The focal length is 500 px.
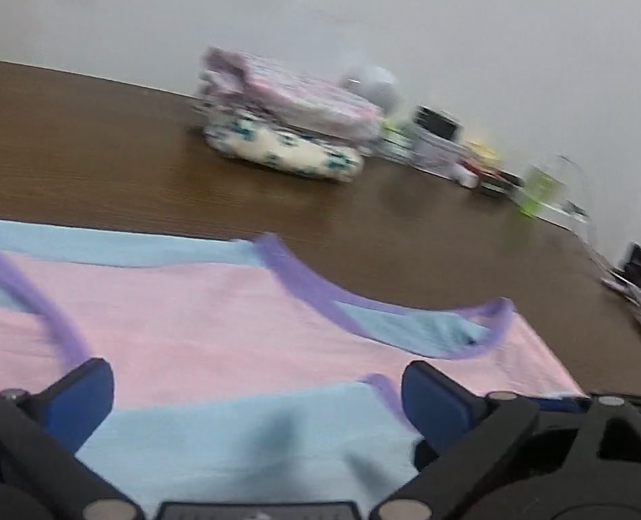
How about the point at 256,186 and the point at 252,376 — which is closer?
the point at 252,376

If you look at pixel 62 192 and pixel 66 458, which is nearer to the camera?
pixel 66 458

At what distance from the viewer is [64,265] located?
234mm

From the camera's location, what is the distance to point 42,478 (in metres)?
0.060

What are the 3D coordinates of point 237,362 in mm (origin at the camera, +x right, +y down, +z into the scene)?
(-38, 49, 232)

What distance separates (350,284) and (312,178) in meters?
0.198

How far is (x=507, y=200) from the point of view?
92.3cm

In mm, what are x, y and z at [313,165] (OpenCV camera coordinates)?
(-7, -96, 505)

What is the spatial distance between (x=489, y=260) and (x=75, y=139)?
448 millimetres

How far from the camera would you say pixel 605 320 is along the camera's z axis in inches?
22.32

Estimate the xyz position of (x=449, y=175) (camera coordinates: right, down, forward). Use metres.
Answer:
(0.226, -0.145, 0.849)

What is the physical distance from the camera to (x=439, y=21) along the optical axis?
76.6 cm

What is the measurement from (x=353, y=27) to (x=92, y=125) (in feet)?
1.497

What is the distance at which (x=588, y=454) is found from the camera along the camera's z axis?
71mm

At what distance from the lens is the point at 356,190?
1.841 feet

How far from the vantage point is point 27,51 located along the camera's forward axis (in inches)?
20.64

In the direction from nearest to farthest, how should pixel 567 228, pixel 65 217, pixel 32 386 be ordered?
pixel 32 386 → pixel 65 217 → pixel 567 228

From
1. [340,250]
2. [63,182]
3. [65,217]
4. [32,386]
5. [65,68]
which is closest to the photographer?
[32,386]

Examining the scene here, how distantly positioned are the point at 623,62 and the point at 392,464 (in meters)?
1.240

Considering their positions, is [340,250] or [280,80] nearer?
[340,250]

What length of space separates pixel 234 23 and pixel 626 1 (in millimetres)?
954

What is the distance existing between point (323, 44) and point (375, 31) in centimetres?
9.1

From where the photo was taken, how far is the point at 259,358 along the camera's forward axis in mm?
241
